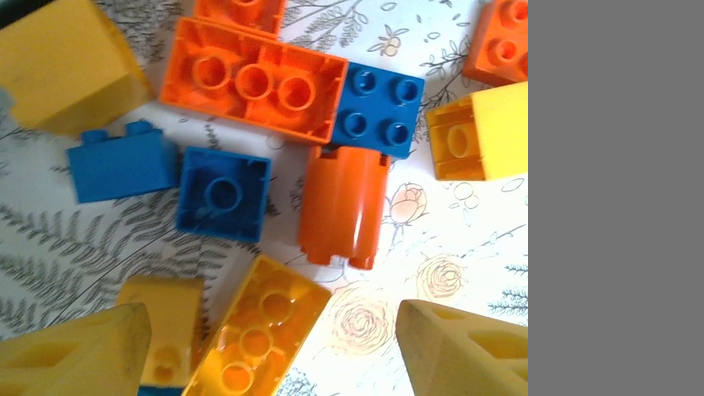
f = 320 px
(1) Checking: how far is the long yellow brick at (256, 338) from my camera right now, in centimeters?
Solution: around 12.5 centimetres
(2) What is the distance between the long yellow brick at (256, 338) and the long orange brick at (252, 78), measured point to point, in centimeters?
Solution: around 10.0 centimetres
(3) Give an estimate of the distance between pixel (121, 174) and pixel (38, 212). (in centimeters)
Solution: around 6.0 centimetres
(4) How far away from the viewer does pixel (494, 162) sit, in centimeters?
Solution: around 11.1 centimetres
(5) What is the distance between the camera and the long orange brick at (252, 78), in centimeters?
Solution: around 12.1 centimetres
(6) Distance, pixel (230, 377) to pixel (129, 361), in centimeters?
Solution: around 5.5 centimetres
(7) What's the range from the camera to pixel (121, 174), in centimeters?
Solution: around 10.8 centimetres
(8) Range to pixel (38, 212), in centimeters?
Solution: around 13.8 centimetres
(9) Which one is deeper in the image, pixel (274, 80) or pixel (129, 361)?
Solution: pixel (274, 80)
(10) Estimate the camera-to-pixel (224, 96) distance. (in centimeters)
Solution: around 12.6 centimetres
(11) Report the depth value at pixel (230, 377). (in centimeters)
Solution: around 12.5 centimetres
